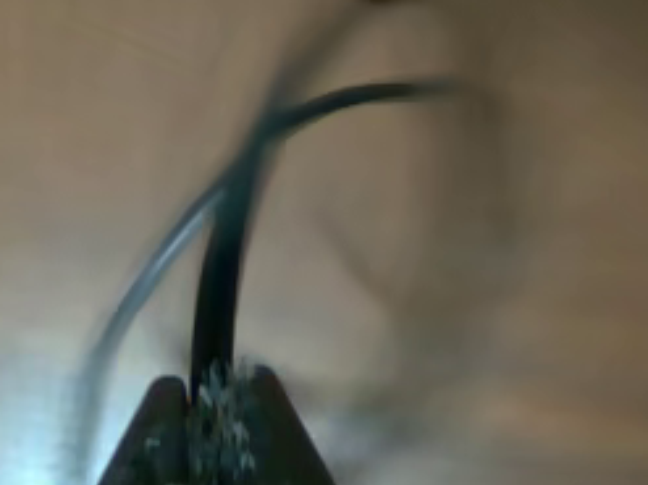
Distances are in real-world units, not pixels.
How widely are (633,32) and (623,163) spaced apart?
4.2cm

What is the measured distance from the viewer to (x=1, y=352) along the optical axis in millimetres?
283

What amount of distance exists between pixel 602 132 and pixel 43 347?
0.195m

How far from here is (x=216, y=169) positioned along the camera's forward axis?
0.281 m

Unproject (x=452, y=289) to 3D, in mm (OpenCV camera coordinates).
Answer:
(40, 14, 284)

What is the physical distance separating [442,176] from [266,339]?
0.077 m

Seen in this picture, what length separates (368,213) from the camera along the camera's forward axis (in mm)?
282

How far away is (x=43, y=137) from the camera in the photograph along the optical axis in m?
0.279

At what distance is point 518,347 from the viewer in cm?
28.5

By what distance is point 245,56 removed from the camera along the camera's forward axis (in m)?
0.279

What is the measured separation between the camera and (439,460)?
0.287 meters

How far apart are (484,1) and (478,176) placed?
0.187ft

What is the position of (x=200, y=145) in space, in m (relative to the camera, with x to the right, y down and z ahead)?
(-0.041, -0.032, 0.280)

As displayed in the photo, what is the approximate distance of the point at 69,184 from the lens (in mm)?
280

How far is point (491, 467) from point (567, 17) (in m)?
0.145

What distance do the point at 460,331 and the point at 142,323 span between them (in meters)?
0.103

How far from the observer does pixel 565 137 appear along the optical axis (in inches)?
11.10

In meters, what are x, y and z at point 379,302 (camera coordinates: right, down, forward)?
(0.016, 0.019, 0.284)
